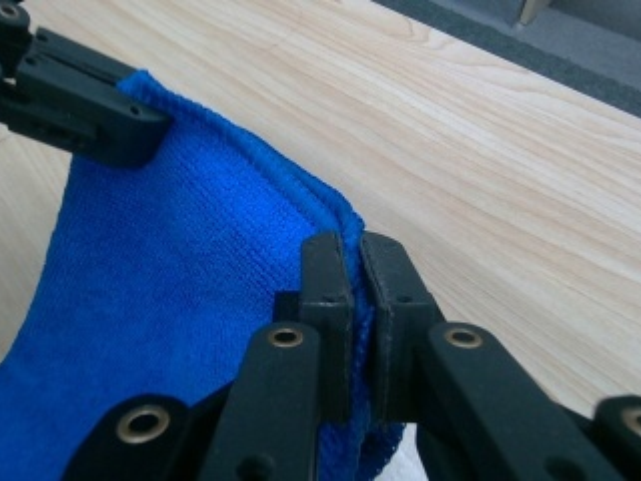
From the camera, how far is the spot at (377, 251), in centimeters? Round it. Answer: 9 cm.
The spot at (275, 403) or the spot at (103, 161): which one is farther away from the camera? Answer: The spot at (103, 161).
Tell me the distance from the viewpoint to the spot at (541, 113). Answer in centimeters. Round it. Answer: 27 cm.
